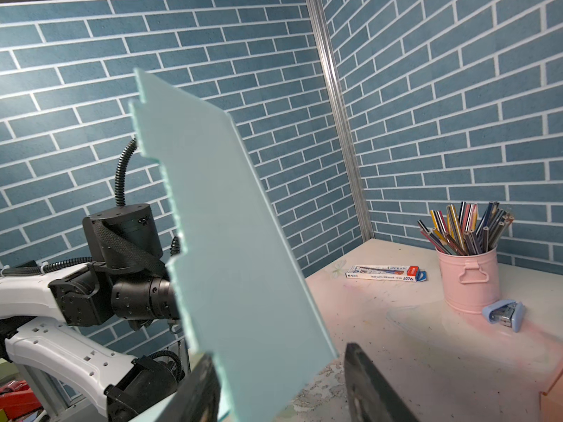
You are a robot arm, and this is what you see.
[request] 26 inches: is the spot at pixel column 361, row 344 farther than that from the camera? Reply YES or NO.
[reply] NO
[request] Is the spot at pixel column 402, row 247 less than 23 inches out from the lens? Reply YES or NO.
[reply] NO
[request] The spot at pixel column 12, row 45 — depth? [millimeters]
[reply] 508 millimeters
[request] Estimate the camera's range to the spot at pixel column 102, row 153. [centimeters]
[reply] 58.4 centimeters
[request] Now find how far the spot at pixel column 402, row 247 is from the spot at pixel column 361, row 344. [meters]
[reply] 0.407 meters
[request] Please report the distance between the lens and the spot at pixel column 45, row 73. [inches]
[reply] 20.9 inches
